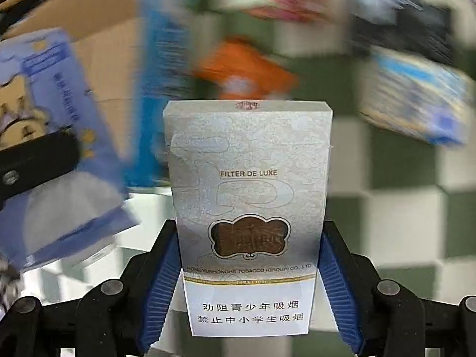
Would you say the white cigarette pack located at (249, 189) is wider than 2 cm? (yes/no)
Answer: yes
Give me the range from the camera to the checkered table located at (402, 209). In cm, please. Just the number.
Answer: 20.6
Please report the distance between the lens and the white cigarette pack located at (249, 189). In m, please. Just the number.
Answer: 0.101
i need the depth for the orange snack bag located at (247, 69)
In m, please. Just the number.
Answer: 0.256
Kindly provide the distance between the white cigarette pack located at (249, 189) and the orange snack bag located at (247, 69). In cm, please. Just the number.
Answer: 17.4
